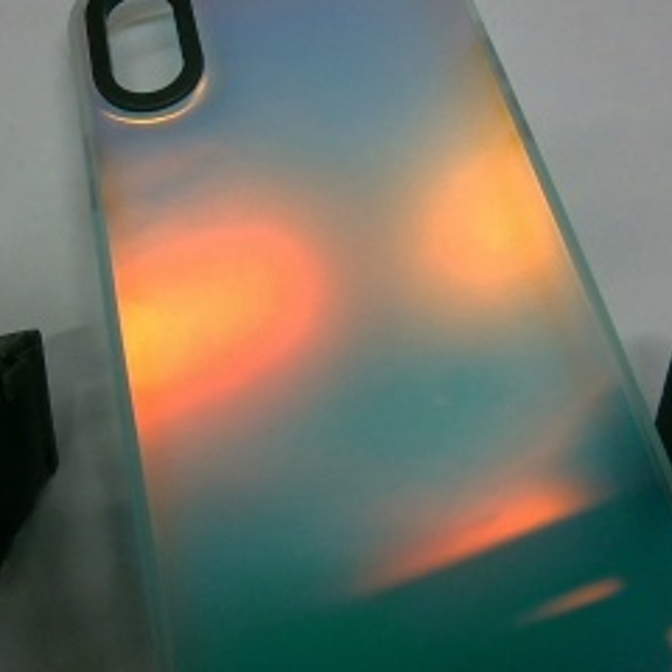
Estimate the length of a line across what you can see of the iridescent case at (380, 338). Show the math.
Real size ≈ 7.7 cm
Opposite edges: (121, 376), (600, 307)
Size in pixels = sqrt((600 - 121)^2 + (376 - 307)^2) = 484 px
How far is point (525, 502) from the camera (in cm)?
7.9
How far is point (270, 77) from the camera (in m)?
0.109
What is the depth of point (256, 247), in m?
0.101
